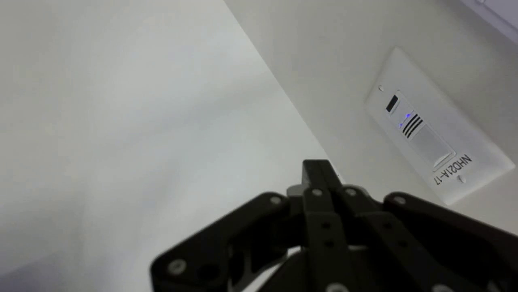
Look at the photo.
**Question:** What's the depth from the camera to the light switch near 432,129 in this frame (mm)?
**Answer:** 226 mm

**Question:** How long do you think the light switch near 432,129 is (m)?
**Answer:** 0.115 m

